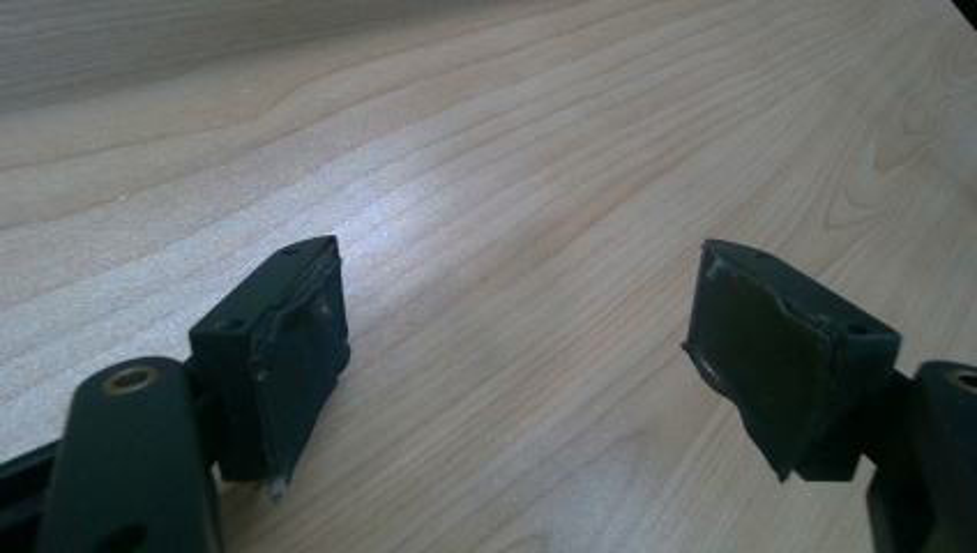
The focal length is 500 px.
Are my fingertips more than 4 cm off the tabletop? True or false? false
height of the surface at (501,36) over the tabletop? 0 cm
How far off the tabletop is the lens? 11 cm
